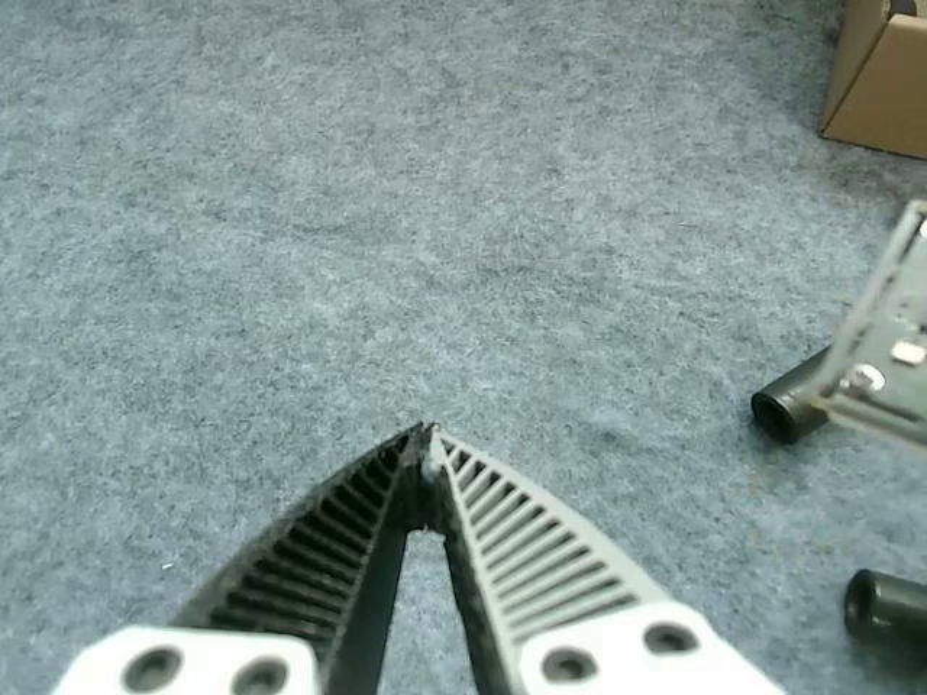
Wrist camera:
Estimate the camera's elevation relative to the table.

199 millimetres

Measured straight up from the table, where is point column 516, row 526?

97 millimetres

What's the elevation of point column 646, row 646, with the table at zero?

111 millimetres

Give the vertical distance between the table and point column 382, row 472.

87 millimetres

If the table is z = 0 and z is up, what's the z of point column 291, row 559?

103 millimetres

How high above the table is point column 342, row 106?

0 millimetres

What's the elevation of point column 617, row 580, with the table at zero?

105 millimetres

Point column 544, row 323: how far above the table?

0 millimetres

